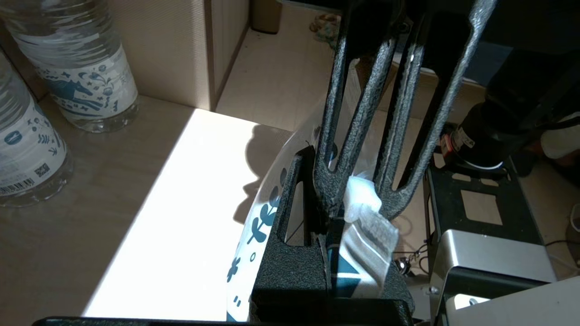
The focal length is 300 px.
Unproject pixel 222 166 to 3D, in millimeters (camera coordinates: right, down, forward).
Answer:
(-70, -1, 296)

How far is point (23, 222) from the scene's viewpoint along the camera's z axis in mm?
229

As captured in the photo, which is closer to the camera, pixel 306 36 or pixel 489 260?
pixel 489 260

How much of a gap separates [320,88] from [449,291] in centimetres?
140.0

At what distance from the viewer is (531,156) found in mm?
1571

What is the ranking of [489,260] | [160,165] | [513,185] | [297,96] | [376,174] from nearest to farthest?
[376,174], [160,165], [489,260], [513,185], [297,96]

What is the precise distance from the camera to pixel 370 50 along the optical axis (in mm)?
88

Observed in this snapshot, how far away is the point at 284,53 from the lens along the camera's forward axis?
1788 millimetres

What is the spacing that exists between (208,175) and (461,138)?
0.396 metres

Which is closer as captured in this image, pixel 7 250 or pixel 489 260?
pixel 7 250

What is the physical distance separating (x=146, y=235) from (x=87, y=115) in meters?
0.127

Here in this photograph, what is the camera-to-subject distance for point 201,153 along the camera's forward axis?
0.300 m

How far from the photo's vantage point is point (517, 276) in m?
0.379

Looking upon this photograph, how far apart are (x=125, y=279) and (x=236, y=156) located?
0.477 feet

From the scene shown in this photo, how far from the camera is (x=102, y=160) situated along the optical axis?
0.900 feet

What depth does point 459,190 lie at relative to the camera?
459 millimetres

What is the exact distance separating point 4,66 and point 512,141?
1.807ft

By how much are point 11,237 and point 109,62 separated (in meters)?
0.156

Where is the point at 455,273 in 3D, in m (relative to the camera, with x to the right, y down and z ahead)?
(0.211, 0.138, 0.379)

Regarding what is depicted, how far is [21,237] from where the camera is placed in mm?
222

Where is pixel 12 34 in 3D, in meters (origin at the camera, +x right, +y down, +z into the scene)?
(-0.204, -0.097, 0.213)

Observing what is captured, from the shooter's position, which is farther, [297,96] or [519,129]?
[297,96]

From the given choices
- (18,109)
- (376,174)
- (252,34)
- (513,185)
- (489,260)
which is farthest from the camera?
(252,34)
